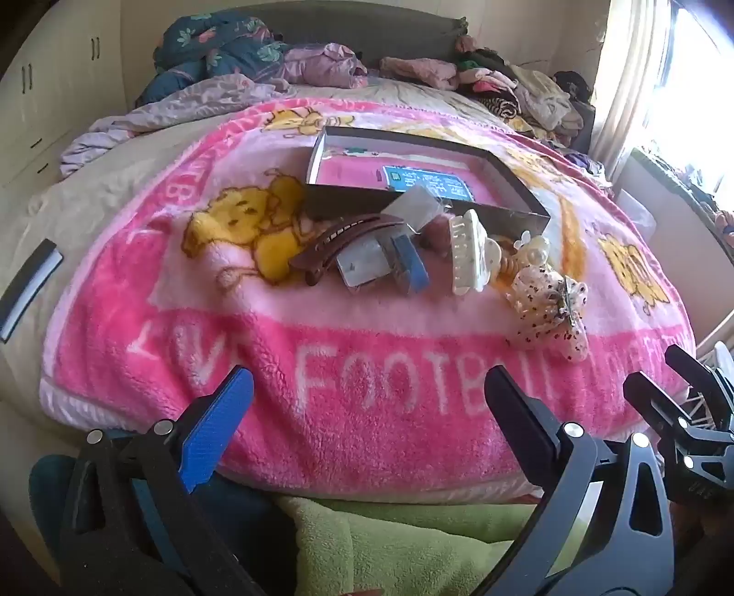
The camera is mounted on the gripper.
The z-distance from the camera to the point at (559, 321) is 20.3 cm.
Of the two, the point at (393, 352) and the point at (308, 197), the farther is the point at (308, 197).
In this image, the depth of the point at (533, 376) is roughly 20.6 cm.
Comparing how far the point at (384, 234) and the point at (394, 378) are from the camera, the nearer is the point at (394, 378).
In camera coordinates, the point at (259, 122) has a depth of 51.3 cm.
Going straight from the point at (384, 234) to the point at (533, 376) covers 18.4 cm.
